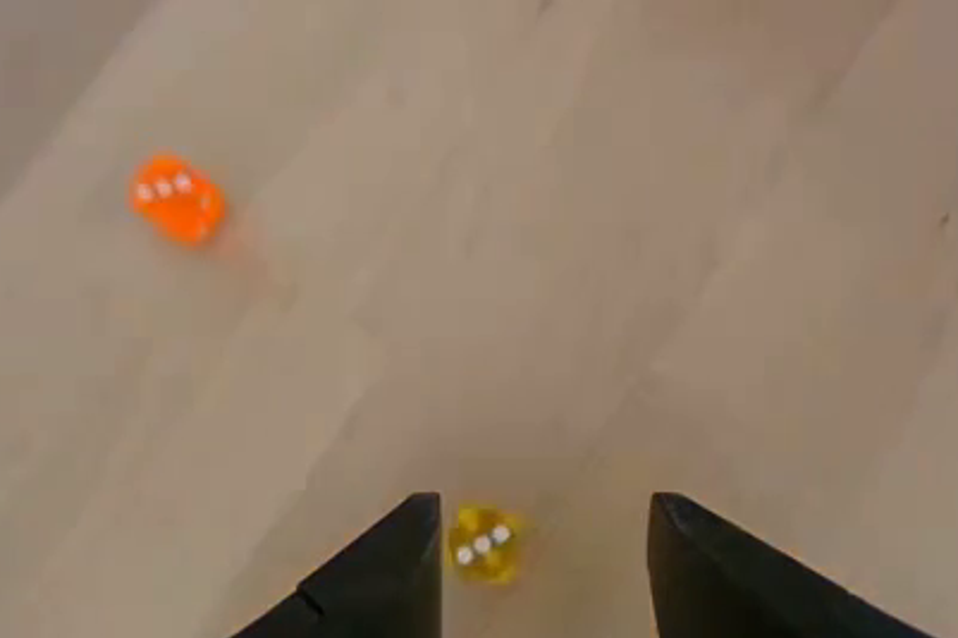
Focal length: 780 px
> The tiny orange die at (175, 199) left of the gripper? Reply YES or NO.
YES
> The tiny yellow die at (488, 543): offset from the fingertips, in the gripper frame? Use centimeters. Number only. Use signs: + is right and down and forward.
(-0.6, 2.6, 4.0)
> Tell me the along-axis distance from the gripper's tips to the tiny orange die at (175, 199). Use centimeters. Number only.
6.6
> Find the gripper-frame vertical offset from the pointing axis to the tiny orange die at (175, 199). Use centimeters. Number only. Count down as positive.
-3.9
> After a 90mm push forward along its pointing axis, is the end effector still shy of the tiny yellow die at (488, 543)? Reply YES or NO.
NO
